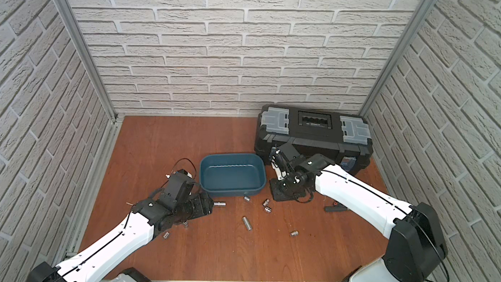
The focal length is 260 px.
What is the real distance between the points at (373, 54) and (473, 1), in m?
0.329
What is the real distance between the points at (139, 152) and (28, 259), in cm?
50.3
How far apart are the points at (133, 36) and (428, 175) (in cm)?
113.1
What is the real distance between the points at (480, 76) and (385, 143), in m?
0.441
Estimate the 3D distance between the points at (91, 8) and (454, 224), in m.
1.330
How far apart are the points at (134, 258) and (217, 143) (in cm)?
53.8
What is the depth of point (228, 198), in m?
0.962
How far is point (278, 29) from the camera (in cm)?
94.5
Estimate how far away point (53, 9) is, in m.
0.841
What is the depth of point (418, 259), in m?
0.437
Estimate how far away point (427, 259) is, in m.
0.453
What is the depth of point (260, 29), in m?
0.945
